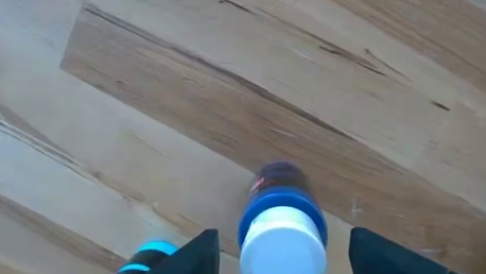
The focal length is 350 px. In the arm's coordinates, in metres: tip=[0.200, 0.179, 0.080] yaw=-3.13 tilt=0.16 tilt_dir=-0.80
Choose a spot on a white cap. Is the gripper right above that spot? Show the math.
White cap: pixel (282, 245)
Spot straight below the gripper: (292, 240)
Gap right in the picture ≈ -0.003 m
Gap up in the picture ≈ 0.000 m
Picture right, in the arm's axes = (cos(yaw), sin(yaw)) = (cos(-3.13), sin(-3.13)) = (-1.000, -0.012)
Picture up, in the arm's axes = (-sin(yaw), cos(yaw)) = (0.012, -1.000)
Move = gap right × picture right + gap up × picture up = -0.003 × (-1.000, -0.012) + 0.000 × (0.012, -1.000) = (0.003, 0.000) m
Goal = tip + move = (0.200, 0.179) + (0.003, 0.000) = (0.203, 0.179) m
Distance to move = √(0.003² + 0.000²) = 0.003 m
Lined up (within 0.02 m)? 0.003 < 0.02, so yes
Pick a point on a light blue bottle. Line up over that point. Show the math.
Light blue bottle: pixel (148, 257)
Spot straight below the gripper: (292, 240)
Gap right in the picture ≈ -0.078 m
Gap up in the picture ≈ -0.042 m
Picture right, in the arm's axes = (cos(yaw), sin(yaw)) = (cos(-3.13), sin(-3.13)) = (-1.000, -0.012)
Picture up, in the arm's axes = (-sin(yaw), cos(yaw)) = (0.012, -1.000)
Move = gap right × picture right + gap up × picture up = -0.078 × (-1.000, -0.012) + (-0.042) × (0.012, -1.000) = (0.077, 0.043) m
Goal = tip + move = (0.200, 0.179) + (0.077, 0.043) = (0.277, 0.222) m
Distance to move = √(0.077² + 0.043²) = 0.088 m
Already lined up (within 0.02 m)? 0.088 ≥ 0.02, so no
